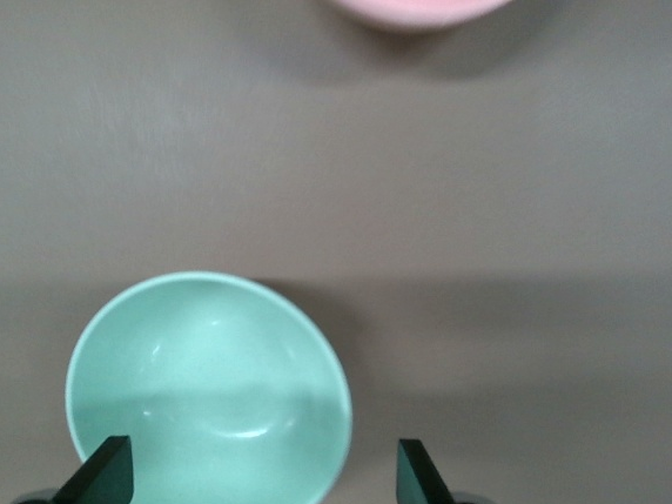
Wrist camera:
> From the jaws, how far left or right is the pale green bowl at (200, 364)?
Left 4.3 cm
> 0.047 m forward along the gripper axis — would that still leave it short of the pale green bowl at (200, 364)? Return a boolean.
True
